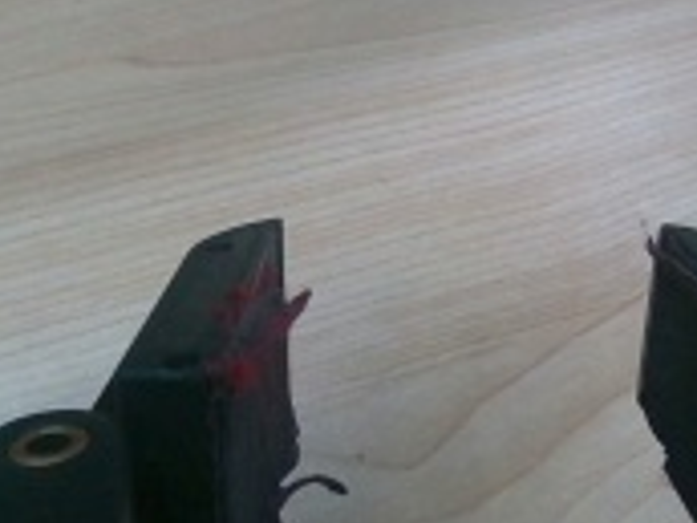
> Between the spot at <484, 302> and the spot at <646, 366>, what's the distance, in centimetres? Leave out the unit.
6.4
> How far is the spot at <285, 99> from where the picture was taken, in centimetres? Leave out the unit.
19.1
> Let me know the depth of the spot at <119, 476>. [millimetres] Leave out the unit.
68
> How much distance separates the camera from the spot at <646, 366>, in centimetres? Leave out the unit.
10.3
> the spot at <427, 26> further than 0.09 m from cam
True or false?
True
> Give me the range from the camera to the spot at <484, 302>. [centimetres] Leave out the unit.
16.6
